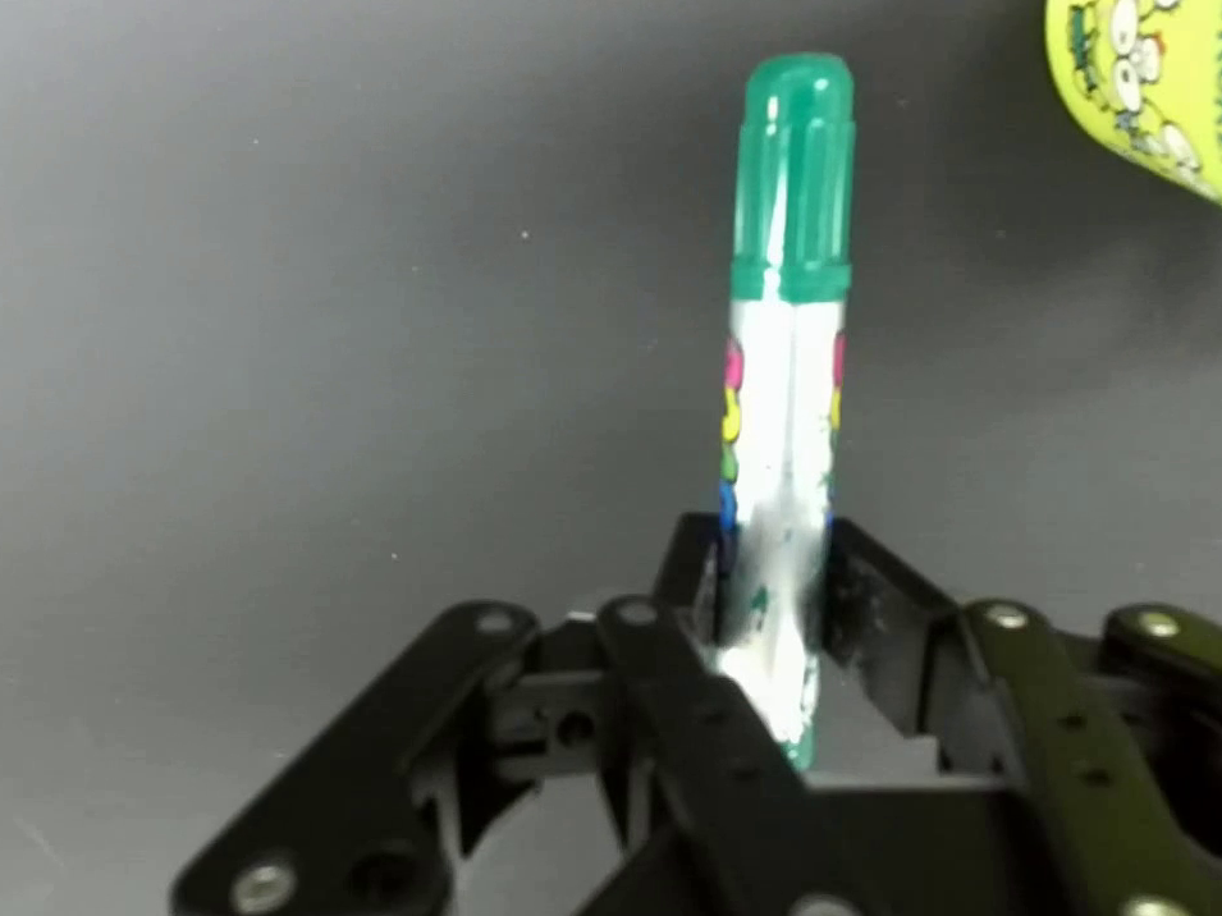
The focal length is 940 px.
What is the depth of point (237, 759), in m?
0.336
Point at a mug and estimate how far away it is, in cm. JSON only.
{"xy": [1199, 114], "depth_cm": 16.1}
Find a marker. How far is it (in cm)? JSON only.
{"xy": [790, 370], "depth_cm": 14.8}
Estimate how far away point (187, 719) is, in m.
0.327
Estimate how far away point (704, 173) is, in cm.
23.5
